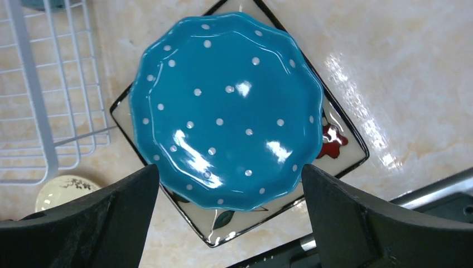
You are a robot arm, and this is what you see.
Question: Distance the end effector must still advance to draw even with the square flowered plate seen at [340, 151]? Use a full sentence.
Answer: The gripper's remaining advance to be level with the square flowered plate seen at [340, 151] is 0.062 meters.

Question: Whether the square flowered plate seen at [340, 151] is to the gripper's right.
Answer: yep

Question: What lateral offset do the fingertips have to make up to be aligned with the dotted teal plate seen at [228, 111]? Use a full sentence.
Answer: To be in line with the dotted teal plate seen at [228, 111], the fingertips should slide 0.004 meters left.

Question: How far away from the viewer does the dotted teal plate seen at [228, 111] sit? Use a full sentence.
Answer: The camera is separated from the dotted teal plate seen at [228, 111] by 0.248 meters.

